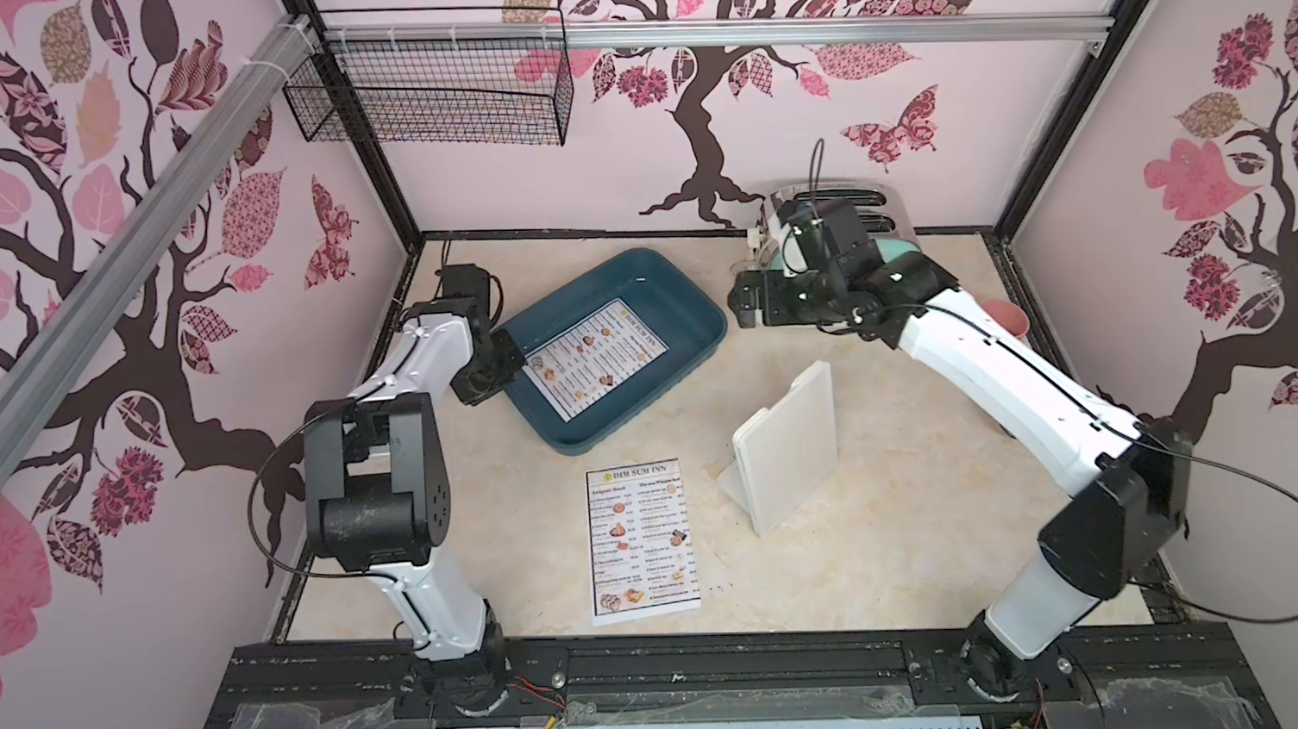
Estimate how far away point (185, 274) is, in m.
0.710
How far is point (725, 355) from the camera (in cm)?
104.6
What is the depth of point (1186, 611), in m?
0.836
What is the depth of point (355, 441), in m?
0.521
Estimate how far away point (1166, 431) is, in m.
0.456
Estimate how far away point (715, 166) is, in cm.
117.6
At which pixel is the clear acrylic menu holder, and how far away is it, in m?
(785, 452), 0.766 m
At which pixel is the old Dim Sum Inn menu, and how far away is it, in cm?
(640, 532), 87.1 cm
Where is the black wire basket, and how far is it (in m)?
(425, 77), 0.967 m
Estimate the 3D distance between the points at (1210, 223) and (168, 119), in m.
1.247
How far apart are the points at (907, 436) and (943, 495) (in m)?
0.097
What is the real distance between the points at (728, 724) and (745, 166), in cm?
87.2
